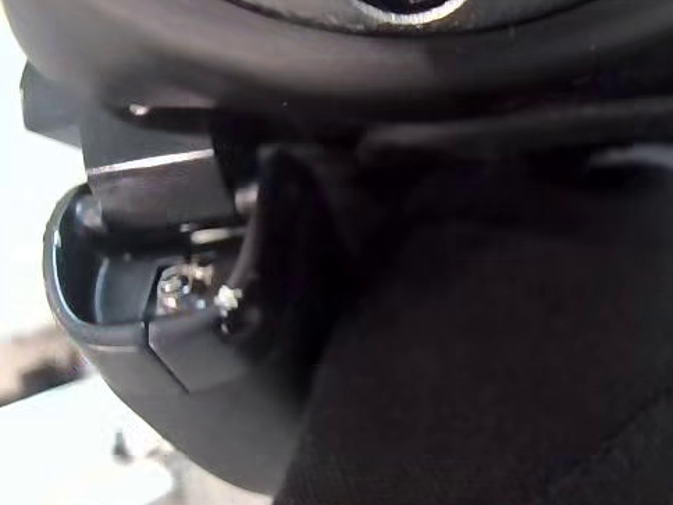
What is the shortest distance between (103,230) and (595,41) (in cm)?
7.2

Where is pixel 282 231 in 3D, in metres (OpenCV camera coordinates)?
(-0.008, -0.003, 0.065)

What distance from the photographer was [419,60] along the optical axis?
48mm

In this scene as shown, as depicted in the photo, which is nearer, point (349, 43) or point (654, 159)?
point (349, 43)

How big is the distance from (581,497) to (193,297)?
0.184ft

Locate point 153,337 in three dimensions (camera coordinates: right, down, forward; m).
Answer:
(-0.026, 0.012, 0.063)

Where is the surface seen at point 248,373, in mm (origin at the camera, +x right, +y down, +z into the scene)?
(-14, 19, 67)

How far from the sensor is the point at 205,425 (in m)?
0.081

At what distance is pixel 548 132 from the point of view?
0.058 meters

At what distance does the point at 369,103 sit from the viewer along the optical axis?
0.175 feet

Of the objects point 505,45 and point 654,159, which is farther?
point 654,159

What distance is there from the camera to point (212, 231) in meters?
0.067

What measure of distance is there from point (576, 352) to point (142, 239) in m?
0.064

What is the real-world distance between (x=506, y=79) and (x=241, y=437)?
0.076 meters

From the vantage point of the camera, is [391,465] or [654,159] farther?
[654,159]

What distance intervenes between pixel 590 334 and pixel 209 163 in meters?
0.056

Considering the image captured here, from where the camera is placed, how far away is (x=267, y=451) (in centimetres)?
8.7

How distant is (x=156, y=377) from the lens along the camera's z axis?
0.228 ft

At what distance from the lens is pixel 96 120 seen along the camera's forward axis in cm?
6.4

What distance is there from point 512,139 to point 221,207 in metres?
0.043

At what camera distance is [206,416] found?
0.257 ft
